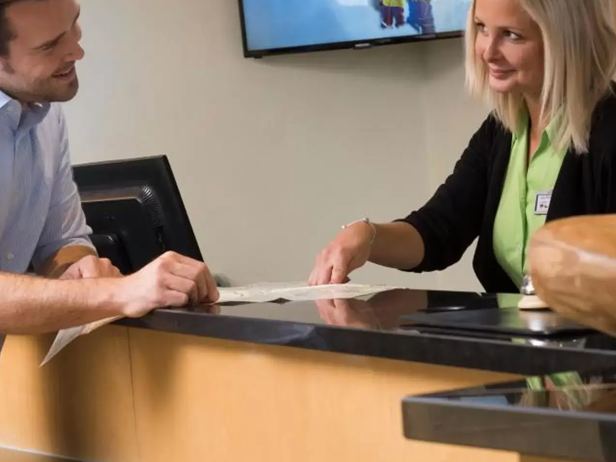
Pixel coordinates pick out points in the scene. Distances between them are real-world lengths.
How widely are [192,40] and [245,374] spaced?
4.20 meters

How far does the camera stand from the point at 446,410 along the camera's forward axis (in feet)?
3.72

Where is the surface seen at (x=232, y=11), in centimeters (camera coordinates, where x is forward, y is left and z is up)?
(616, 30, 88)

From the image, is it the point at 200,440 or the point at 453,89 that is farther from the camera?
the point at 453,89

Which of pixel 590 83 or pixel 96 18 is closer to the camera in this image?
pixel 590 83

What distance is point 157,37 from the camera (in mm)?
6020

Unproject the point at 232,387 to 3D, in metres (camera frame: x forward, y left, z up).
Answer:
(2.05, 0.10, -0.21)

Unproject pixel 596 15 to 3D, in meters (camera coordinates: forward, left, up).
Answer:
(2.69, -0.51, 0.38)

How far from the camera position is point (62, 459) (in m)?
2.64

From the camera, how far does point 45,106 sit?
254cm

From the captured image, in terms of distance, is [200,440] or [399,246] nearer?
[200,440]

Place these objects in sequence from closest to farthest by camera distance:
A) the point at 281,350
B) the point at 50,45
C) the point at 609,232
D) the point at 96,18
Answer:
1. the point at 609,232
2. the point at 281,350
3. the point at 50,45
4. the point at 96,18

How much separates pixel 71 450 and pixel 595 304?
5.31 feet

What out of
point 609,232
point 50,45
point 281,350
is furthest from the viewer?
point 50,45

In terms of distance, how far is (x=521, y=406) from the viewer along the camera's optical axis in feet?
3.62

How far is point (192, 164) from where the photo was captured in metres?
6.08

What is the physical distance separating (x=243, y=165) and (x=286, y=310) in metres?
4.14

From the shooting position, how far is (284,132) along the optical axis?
625 centimetres

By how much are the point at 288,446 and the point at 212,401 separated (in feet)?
0.76

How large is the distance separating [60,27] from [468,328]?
1.09 m

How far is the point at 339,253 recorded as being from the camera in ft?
8.73

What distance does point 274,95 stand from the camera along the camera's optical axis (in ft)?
20.4

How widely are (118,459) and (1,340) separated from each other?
27cm
